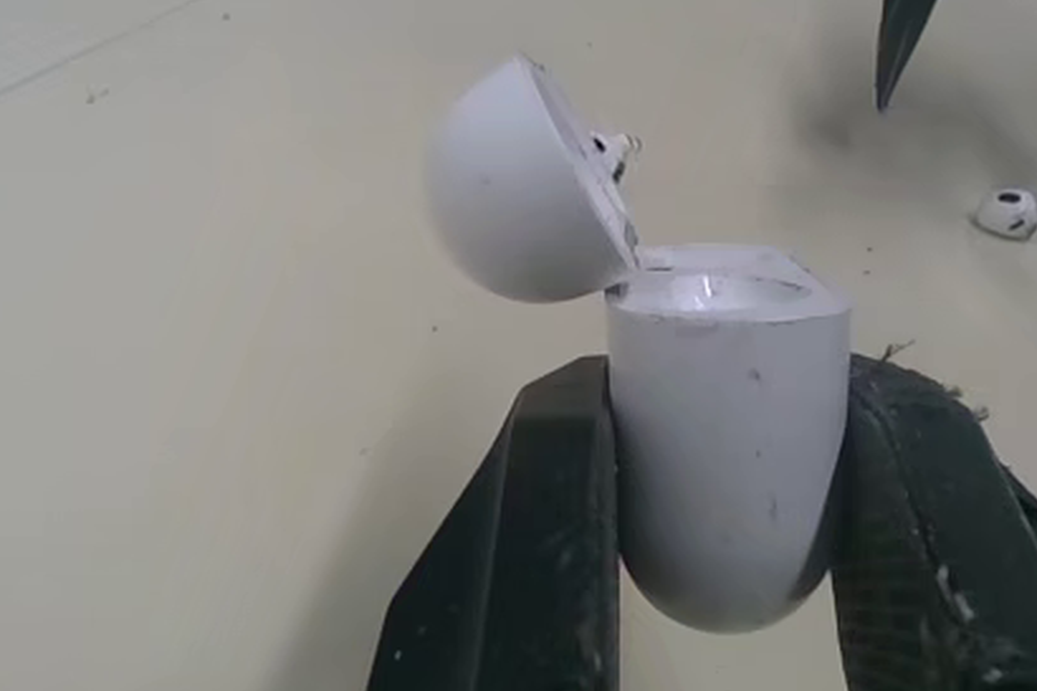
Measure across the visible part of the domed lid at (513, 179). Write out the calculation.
Real size ~ 1.9 cm
Opposite edges: (440, 119), (626, 272)
Size in pixels = sqrt((626 - 440)**2 + (272 - 119)**2) = 241 px
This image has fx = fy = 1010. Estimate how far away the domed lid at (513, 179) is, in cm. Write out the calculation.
Depth = focal length * real size / size in pixels = 1010 * 1.9 / 241 = 8.0 cm
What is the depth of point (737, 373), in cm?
7.3
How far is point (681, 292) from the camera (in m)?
0.08
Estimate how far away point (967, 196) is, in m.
0.34
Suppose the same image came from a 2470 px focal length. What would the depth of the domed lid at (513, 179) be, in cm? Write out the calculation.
Depth = focal length * real size / size in pixels = 2470 * 1.9 / 241 = 19.5 cm
